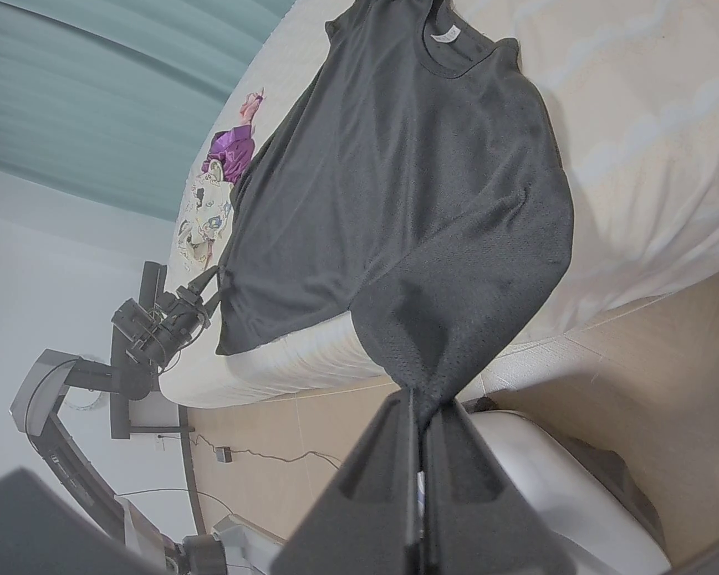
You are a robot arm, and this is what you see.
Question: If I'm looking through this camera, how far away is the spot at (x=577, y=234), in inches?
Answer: 5.5 inches

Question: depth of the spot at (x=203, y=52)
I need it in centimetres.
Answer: 127.4 centimetres

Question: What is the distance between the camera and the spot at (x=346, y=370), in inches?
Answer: 15.0 inches

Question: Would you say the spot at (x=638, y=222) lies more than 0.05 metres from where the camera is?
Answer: Yes

